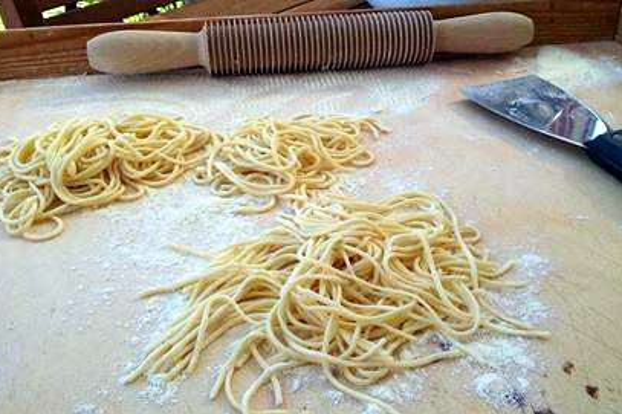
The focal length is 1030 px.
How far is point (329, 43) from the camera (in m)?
0.81
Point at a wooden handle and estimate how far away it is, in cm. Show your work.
Pixel: (145, 51)
Opposite edges: (87, 54), (205, 48)
Span in pixels = √((205 - 87)² + (54 - 48)²) = 118 px
Actual span ≈ 9.1 cm
Depth = focal length × actual span / span in pixels = 1030 × 9.1 / 118 = 79.4 cm
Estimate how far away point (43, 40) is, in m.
0.81
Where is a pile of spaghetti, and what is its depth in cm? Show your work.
Pixel: (286, 156)
Opposite edges: (194, 179), (387, 130)
Span in pixels = √((387 - 194)² + (179 - 130)²) = 199 px
Actual span ≈ 13.7 cm
Depth = focal length × actual span / span in pixels = 1030 × 13.7 / 199 = 70.9 cm
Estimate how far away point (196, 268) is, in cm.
62.2
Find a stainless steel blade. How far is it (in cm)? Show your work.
Pixel: (540, 107)
Opposite edges: (463, 87), (607, 130)
Span in pixels = √((607 - 463)² + (130 - 87)²) = 150 px
Actual span ≈ 11.0 cm
Depth = focal length × actual span / span in pixels = 1030 × 11.0 / 150 = 75.5 cm
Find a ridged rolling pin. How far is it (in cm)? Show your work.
Pixel: (307, 42)
Opposite edges: (87, 54), (531, 29)
Span in pixels = √((531 - 87)² + (54 - 29)²) = 445 px
Actual span ≈ 35.0 cm
Depth = focal length × actual span / span in pixels = 1030 × 35.0 / 445 = 81.0 cm
